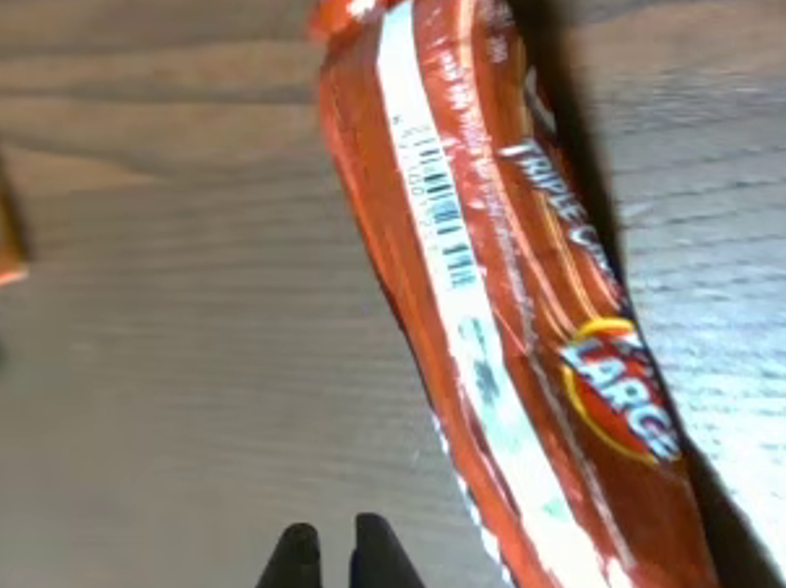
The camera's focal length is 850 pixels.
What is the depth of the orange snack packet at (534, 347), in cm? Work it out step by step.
Physical size: about 4.2 cm
Endpoints: (427, 391), (630, 310)
Apparent size = sqrt((630 - 427)^2 + (391 - 310)^2) = 219 px
Depth = focal length * physical size / apparent size = 850 * 4.2 / 219 = 16.3 cm
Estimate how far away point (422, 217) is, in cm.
15.6
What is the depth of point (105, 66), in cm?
23.1
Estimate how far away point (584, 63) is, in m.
0.156
